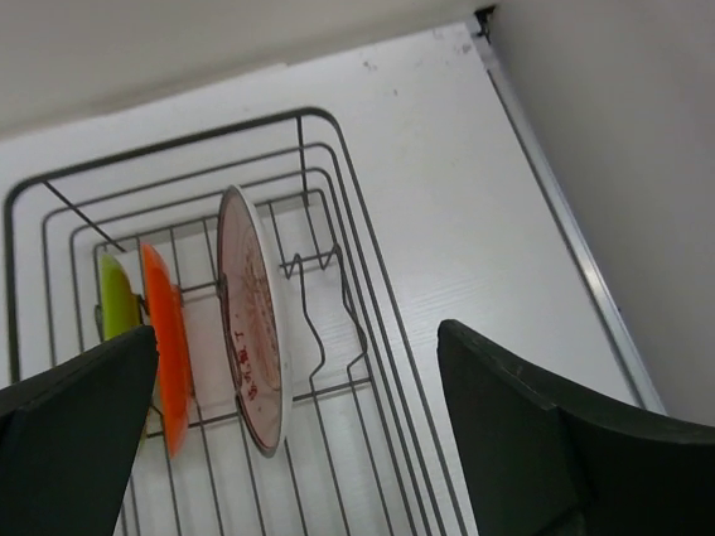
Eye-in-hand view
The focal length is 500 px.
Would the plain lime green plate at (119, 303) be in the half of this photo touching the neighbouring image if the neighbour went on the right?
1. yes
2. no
2

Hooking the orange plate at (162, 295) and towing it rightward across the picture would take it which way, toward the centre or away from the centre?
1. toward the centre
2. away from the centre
1

